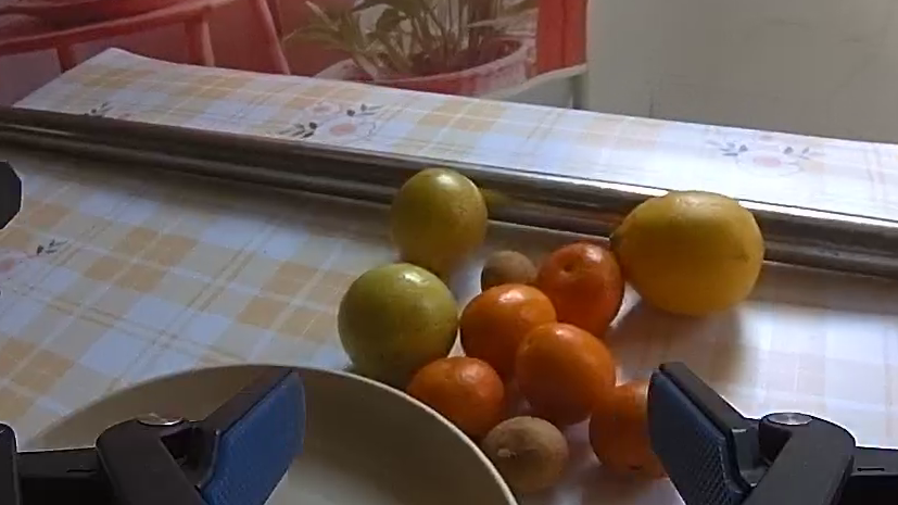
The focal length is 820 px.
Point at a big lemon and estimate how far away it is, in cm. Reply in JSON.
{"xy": [691, 251], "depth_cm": 32.9}
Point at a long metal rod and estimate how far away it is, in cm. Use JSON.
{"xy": [824, 241], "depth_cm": 36.1}
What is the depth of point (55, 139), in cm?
51.4
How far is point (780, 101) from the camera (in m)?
1.466
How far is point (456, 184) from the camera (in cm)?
38.4
